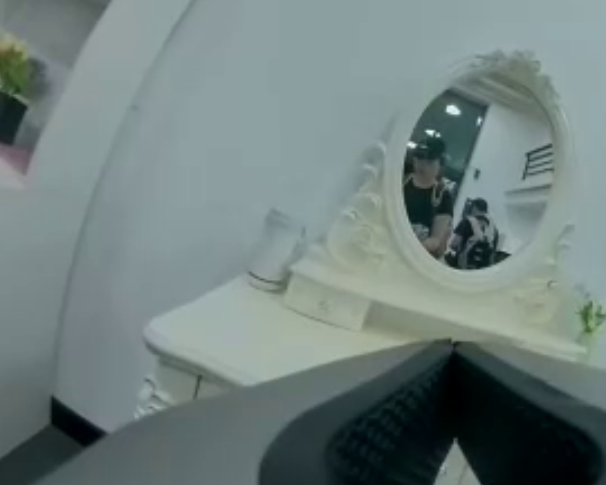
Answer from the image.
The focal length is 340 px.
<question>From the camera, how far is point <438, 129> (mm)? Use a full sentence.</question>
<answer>Seen from the camera, point <438, 129> lies at a depth of 832 mm.</answer>
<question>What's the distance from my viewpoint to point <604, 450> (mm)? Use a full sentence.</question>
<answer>Along the camera's viewing axis, point <604, 450> is 42 mm out.</answer>
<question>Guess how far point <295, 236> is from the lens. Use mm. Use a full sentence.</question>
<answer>The depth at point <295, 236> is 831 mm.</answer>
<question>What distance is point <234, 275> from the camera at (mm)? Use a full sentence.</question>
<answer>The distance from the camera to point <234, 275> is 953 mm.</answer>
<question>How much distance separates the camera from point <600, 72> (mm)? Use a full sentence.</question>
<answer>The distance from the camera to point <600, 72> is 737 mm.</answer>
